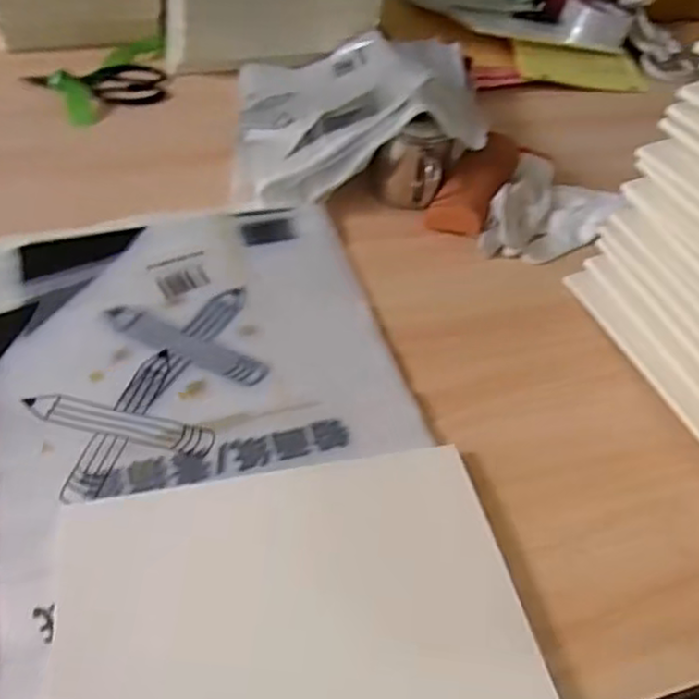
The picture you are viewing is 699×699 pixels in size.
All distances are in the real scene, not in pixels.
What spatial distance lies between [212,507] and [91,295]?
246 mm

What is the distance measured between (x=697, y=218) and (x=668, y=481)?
215 millimetres

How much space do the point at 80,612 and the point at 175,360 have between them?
22.0cm

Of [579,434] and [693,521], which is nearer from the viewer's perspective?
[693,521]

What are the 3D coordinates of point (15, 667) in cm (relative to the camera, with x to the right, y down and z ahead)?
(-19.9, 18.9, 41.3)

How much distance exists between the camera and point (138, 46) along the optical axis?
952 millimetres

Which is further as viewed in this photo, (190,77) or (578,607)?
(190,77)

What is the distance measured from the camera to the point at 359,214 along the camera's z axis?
75.2 cm

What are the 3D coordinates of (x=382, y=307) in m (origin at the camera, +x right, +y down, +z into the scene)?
(0.031, -0.040, 0.661)

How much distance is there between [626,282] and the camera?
64.9 centimetres

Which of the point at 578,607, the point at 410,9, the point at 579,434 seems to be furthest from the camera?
the point at 410,9

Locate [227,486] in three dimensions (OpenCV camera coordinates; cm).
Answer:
(-8.9, 10.1, 50.9)

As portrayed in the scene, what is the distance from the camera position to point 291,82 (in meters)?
0.896

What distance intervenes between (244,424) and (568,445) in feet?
0.867

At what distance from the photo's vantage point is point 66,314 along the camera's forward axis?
60.8 cm

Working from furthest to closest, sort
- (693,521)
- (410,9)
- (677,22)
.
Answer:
(677,22) → (410,9) → (693,521)

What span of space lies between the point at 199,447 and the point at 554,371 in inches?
12.66

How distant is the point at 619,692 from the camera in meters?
0.441

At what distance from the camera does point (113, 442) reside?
0.525 metres

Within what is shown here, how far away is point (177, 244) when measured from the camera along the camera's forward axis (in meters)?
0.668

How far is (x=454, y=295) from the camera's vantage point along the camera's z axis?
0.692 m

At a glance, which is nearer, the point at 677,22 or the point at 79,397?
the point at 79,397

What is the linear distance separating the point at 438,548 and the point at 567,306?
0.313 metres
